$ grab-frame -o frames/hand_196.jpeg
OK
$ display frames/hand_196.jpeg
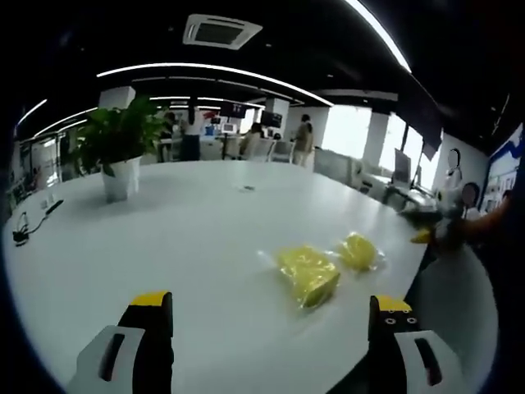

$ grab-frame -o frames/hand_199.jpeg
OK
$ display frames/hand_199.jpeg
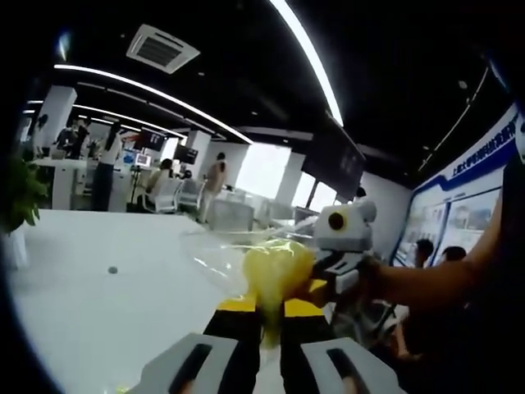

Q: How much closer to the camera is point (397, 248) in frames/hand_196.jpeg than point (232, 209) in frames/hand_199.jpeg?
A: 1111 mm
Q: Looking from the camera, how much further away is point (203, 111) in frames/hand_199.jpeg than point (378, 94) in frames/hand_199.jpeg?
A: 1932 mm
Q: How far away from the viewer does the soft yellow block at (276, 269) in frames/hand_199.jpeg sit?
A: 111 mm
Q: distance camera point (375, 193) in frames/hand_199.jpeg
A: 3453 mm
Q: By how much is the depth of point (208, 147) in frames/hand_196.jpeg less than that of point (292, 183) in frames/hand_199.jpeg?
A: 1607 mm
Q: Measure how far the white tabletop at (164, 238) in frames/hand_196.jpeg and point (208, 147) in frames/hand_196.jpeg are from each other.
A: 3027 mm
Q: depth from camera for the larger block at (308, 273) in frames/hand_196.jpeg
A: 243 mm
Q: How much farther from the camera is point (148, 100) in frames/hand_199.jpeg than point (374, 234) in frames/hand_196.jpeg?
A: 2650 mm
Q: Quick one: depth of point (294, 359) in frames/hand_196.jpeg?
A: 149 mm
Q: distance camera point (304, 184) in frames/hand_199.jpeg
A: 4367 mm
